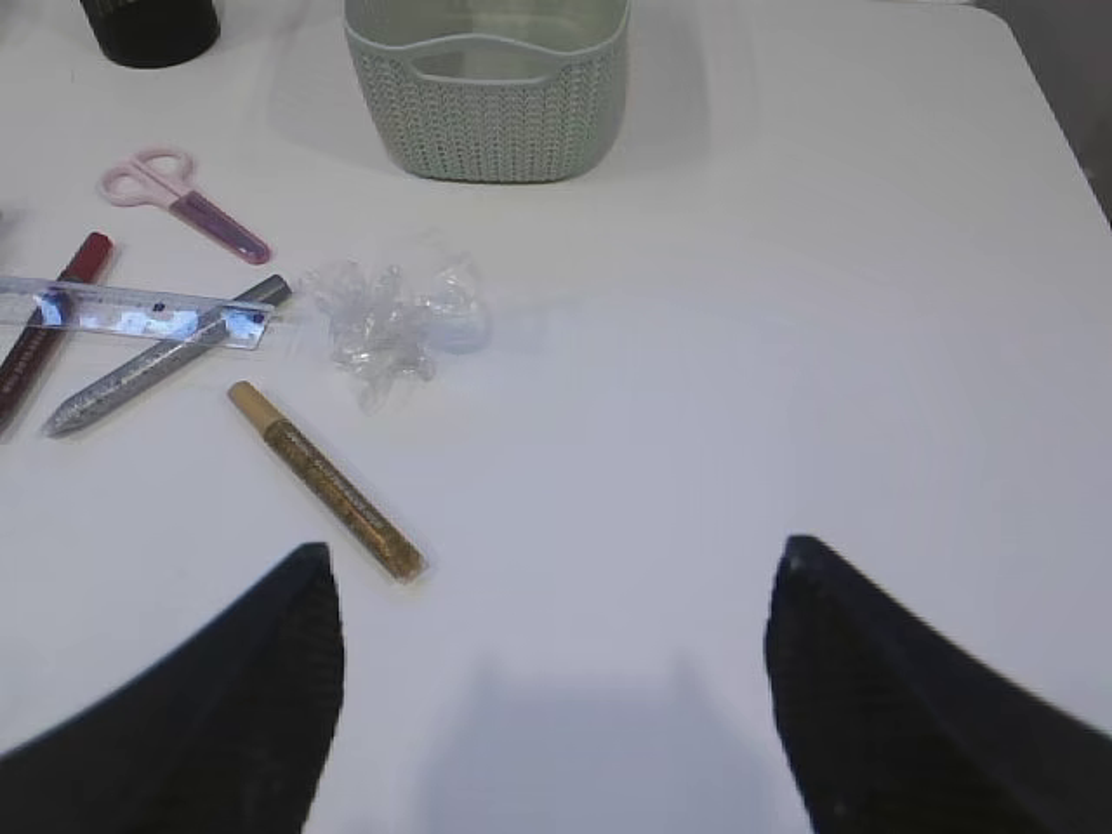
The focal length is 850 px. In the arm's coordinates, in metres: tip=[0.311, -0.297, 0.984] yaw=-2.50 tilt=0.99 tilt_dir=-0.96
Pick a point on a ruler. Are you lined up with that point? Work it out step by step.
Ruler: at (66, 304)
Where the gripper would land if it went straight down: (518, 783)
Gap right in the image ≈ -0.224 m
Gap up in the image ≈ 0.223 m
Image right, in the arm's axes = (cos(yaw), sin(yaw)) = (cos(-2.50), sin(-2.50)) = (-0.801, -0.598)
Image up, in the arm's axes = (-sin(yaw), cos(yaw)) = (0.598, -0.801)
Move = gap right × image right + gap up × image up = -0.224 × (-0.801, -0.598) + 0.223 × (0.598, -0.801) = (0.313, -0.045) m
Target = tip + move = (0.311, -0.297) + (0.313, -0.045) = (0.624, -0.342) m
Length of the move = √(0.313² + (-0.045)²) = 0.316 m
Lined up (within 0.02 m)? 0.316 ≥ 0.02, so no
